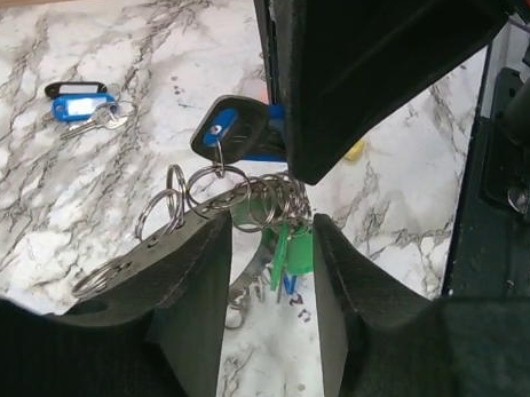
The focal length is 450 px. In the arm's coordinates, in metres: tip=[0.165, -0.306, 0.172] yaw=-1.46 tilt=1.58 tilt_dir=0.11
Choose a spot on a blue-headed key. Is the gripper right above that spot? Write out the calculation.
Blue-headed key: pixel (246, 126)
Where the gripper would land: (237, 368)
Gap right in the image ~ -0.011 m
Gap up in the image ~ 0.017 m
Image right, in the arm's axes = (cos(yaw), sin(yaw)) = (cos(-1.46), sin(-1.46)) = (0.111, -0.994)
Image up, in the arm's axes = (-sin(yaw), cos(yaw)) = (0.994, 0.111)
Move = gap right * image right + gap up * image up = -0.011 * (0.111, -0.994) + 0.017 * (0.994, 0.111) = (0.016, 0.013) m
Goal = tip + move = (0.165, -0.306) + (0.016, 0.013) = (0.181, -0.293) m
Distance to move = sqrt(0.016**2 + 0.013**2) = 0.021 m
Lined up (within 0.02 m)? 0.021 >= 0.02, so no
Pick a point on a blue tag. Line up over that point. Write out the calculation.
Blue tag: pixel (71, 106)
Where the gripper would land: (237, 368)
Gap right in the image ~ -0.148 m
Gap up in the image ~ 0.189 m
Image right, in the arm's axes = (cos(yaw), sin(yaw)) = (cos(-1.46), sin(-1.46)) = (0.111, -0.994)
Image up, in the arm's axes = (-sin(yaw), cos(yaw)) = (0.994, 0.111)
Move = gap right * image right + gap up * image up = -0.148 * (0.111, -0.994) + 0.189 * (0.994, 0.111) = (0.171, 0.168) m
Goal = tip + move = (0.165, -0.306) + (0.171, 0.168) = (0.336, -0.138) m
Distance to move = sqrt(0.171**2 + 0.168**2) = 0.240 m
Lined up already (within 0.02 m)? 0.240 >= 0.02, so no
